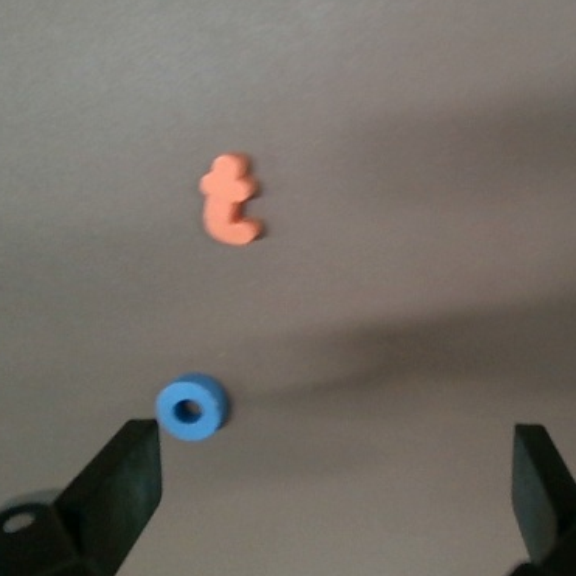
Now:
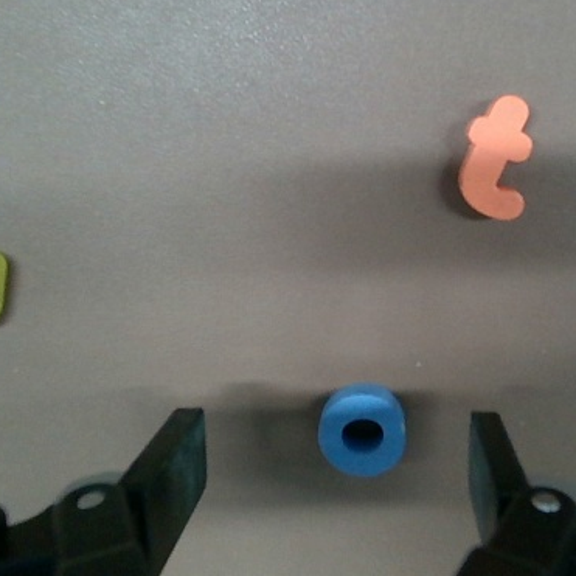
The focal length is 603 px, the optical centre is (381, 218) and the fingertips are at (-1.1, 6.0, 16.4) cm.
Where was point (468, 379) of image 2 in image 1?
[259, 360]
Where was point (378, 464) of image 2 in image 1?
[204, 429]
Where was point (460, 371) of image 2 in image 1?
[252, 355]
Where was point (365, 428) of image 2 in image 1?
[189, 405]
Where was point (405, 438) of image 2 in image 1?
[224, 408]
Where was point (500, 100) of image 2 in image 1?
[217, 159]
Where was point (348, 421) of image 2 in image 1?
[174, 402]
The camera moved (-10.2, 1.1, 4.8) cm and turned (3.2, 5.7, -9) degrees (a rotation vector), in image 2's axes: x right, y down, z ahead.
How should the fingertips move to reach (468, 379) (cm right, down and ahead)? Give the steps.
In image 1: (259, 360)
Lens distortion: small
Corrected for the turn = (259, 360) rotated by (-3.2, -5.7, 9) degrees = (168, 374)
Shift in x = 168 - 468 = -300 px
Pixels from centre = 168 - 381 = -213 px
Depth = (focal length * move right - pixels from centre * move ahead) / shift = (603 * (-10.2) - (-213) * 4.8) / (-300) = (-6150.6 - (-1022.4)) / (-300) = -5128.2 / (-300) = 17.1 cm
Right of the camera = (x - centre x) * depth / focal length = (468 - 381) * 17.1 / 603 = 2.5 cm
Down from the camera = (y - centre y) * depth / focal length = (379 - 218) * 17.1 / 603 = 4.6 cm
From the fingertips = (right, down, depth) - fingertips = (2.5, 4.6, 17.1) - (-1.1, 6.0, 16.4) = (3.6, -1.4, 0.7) cm
Between the fingers? maybe
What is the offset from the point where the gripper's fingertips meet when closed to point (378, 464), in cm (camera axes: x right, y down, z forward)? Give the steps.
In image 1: (204, 429)
Lens distortion: small
Corrected for the turn = (204, 429) rotated by (-3.2, -5.7, 9) degrees = (96, 439)
Shift in x = 96 - 378 = -282 px
Pixels from centre = 96 - 381 = -285 px
Depth = (focal length * move right - pixels from centre * move ahead) / shift = (603 * (-10.2) - (-285) * 4.8) / (-282) = (-6150.6 - (-1368)) / (-282) = -4782.6 / (-282) = 17.0 cm
Right of the camera = (x - centre x) * depth / focal length = (378 - 381) * 17.0 / 603 = -0.1 cm
Down from the camera = (y - centre y) * depth / focal length = (464 - 218) * 17.0 / 603 = 6.9 cm
From the fingertips = (right, down, depth) - fingertips = (-0.1, 6.9, 17.0) - (-1.1, 6.0, 16.4) = (1.0, 0.9, 0.6) cm
Between the fingers? maybe
